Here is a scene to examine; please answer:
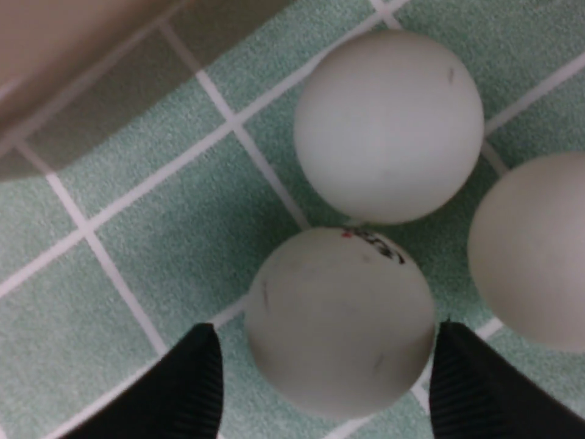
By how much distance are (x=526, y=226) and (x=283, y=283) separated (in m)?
0.049

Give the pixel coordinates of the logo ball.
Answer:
[339,319]

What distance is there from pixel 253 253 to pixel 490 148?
6.6 cm

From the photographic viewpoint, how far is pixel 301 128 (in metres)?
0.121

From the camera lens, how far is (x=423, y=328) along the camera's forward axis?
10.8 centimetres

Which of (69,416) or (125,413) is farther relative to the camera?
(69,416)

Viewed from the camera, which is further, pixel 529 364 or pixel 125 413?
pixel 529 364

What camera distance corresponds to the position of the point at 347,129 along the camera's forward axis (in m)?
0.112

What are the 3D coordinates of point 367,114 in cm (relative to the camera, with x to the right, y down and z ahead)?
(1.5, -2.1, 11.0)

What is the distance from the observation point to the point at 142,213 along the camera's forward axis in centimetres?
14.8

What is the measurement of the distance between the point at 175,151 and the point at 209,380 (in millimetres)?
67

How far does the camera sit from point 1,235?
0.501ft

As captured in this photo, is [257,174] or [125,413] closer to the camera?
[125,413]

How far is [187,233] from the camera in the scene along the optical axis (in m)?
0.146

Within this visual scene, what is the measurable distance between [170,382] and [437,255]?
7.5 cm

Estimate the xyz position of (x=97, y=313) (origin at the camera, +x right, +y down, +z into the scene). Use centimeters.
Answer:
(-5.1, 2.5, 14.7)

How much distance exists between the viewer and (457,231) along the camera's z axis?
0.447 feet

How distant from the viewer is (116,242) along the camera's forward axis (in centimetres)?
14.8
